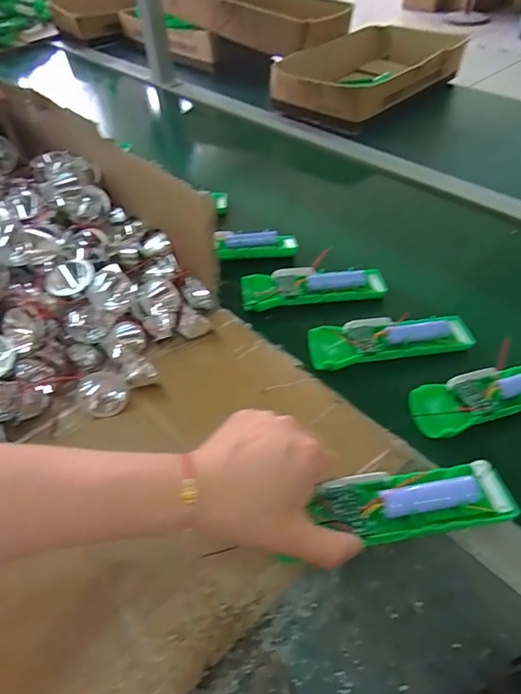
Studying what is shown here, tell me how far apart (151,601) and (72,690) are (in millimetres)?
66

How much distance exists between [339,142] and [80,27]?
0.72 m

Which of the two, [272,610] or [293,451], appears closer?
[293,451]

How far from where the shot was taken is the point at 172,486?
253mm

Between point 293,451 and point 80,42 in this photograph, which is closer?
point 293,451

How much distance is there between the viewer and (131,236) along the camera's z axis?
53.4cm

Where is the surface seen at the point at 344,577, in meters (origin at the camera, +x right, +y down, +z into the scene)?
(0.060, 0.166, 0.335)

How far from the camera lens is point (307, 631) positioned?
0.32 metres

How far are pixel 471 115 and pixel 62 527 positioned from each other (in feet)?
3.12

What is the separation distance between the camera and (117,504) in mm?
248

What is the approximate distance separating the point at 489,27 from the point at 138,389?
2.40 metres

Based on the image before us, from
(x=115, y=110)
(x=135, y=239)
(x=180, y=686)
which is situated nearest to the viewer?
(x=180, y=686)

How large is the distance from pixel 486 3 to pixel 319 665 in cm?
260.7

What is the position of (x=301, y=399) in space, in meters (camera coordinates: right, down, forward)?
(0.038, 0.049, 0.430)

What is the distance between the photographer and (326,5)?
88.9 cm

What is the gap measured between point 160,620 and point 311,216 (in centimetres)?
75.2

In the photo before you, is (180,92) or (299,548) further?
(180,92)

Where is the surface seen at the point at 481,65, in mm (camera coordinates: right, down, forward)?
(913, -1164, 1924)

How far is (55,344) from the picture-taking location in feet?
1.46

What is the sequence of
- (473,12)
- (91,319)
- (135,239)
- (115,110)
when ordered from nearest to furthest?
1. (91,319)
2. (135,239)
3. (115,110)
4. (473,12)

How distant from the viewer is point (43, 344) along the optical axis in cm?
42.9

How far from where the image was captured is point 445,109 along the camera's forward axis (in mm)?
889

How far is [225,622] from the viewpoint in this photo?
31.6 cm
